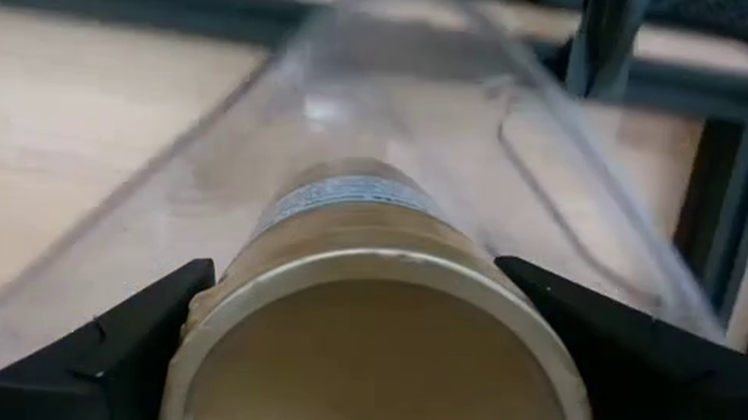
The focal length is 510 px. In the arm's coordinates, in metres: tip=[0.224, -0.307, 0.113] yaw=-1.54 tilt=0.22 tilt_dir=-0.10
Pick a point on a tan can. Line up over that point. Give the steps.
Tan can: at (377, 317)
Going straight down, the gripper lands at: (350, 277)
Offset right in the picture ≈ -0.002 m
Offset up in the picture ≈ 0.006 m (measured parallel to the ground, though from here the point appears below the landing spot)
Picture right, in the arm's axes = (cos(yaw), sin(yaw)) = (cos(-1.54), sin(-1.54)) = (0.031, -1.000)
Picture up, in the arm's axes = (-sin(yaw), cos(yaw)) = (1.000, 0.031)
Move = offset right · picture right + offset up · picture up = -0.002 · (0.031, -1.000) + 0.006 · (1.000, 0.031) = (0.006, 0.002) m
Target = tip + move = (0.224, -0.307) + (0.006, 0.002) = (0.230, -0.305) m
Distance to move = √(0.006² + 0.002²) = 0.006 m
Lined up before the move (within 0.02 m)? 0.006 < 0.02, so yes
